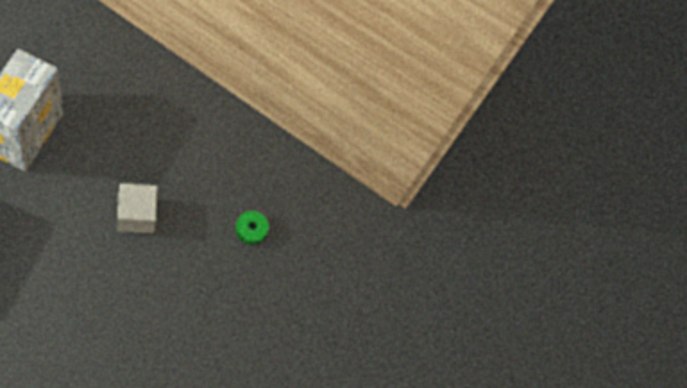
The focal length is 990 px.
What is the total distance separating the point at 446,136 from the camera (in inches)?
31.06

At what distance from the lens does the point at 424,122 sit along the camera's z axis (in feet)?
2.57

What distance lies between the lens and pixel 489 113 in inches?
38.38

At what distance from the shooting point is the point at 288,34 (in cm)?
79.4

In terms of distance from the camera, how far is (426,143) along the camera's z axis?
2.645 feet

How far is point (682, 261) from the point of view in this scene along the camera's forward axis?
0.95 meters

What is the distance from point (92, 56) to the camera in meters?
0.91
